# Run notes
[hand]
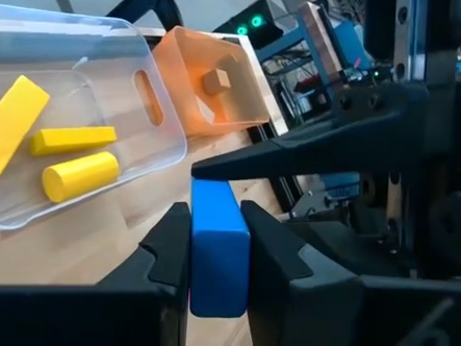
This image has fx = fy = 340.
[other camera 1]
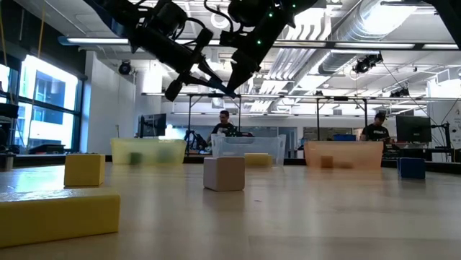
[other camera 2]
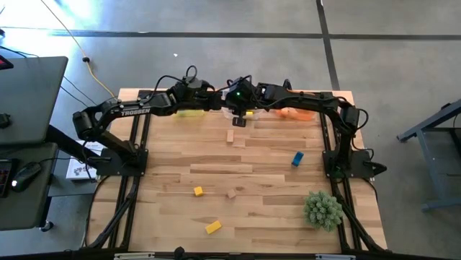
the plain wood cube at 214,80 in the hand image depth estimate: 52.0 cm
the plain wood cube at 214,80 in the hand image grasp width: 4.3 cm
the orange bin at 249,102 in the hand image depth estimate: 53.8 cm
